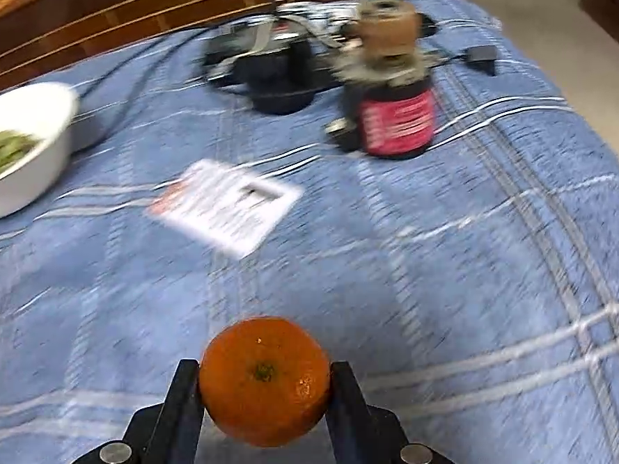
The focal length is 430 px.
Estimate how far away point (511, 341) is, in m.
0.153
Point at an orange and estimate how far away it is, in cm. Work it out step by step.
Location: (264, 372)
Opposite edges: (199, 382), (328, 382)
Size in pixels = 328 − 199 = 129 px
True size ≈ 3.4 cm
Distance from the camera = focal length × true size / size in pixels = 430 × 3.4 / 129 = 11.3 cm
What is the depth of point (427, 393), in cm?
15.5
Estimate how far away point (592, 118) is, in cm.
127.0
